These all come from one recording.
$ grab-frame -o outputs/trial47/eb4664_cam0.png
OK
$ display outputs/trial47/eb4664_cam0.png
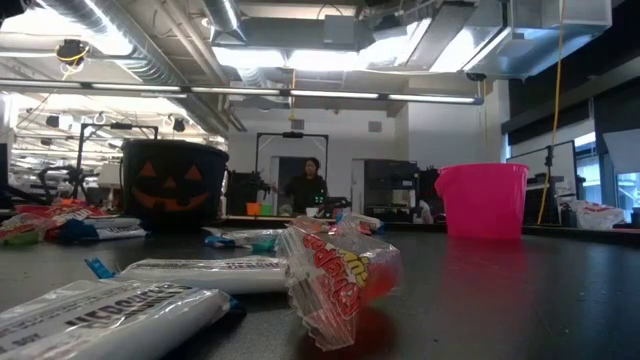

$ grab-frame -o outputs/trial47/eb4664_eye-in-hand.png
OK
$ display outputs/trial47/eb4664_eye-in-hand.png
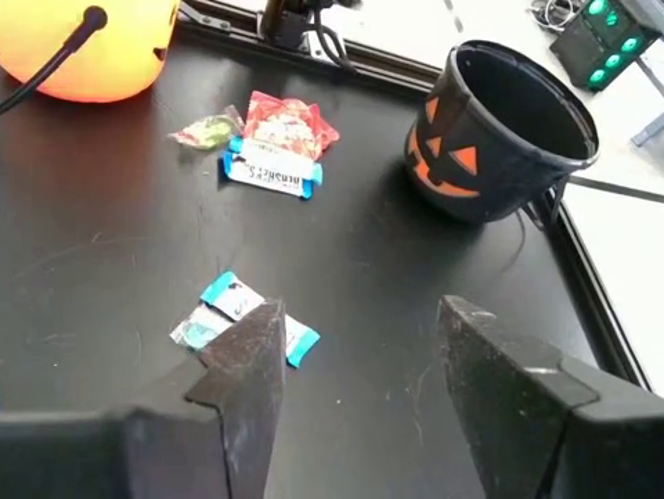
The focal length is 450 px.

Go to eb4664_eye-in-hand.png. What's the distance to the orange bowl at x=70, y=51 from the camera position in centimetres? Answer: approx. 32.3 centimetres
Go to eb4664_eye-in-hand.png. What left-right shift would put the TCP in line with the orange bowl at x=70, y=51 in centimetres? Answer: 18.9 centimetres left
